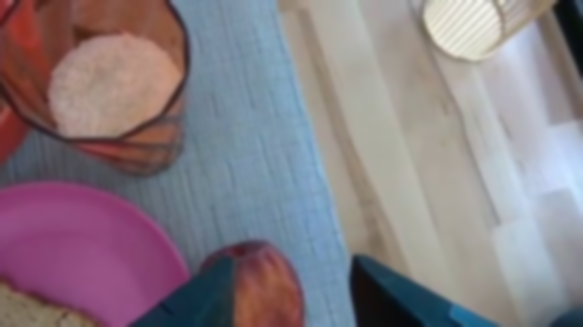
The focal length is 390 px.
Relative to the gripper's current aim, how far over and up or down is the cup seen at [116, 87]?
9.4cm to the left / 4.7cm up
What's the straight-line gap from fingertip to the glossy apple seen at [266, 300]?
approximately 12.4cm
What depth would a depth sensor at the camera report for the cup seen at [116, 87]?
approximately 21.5cm
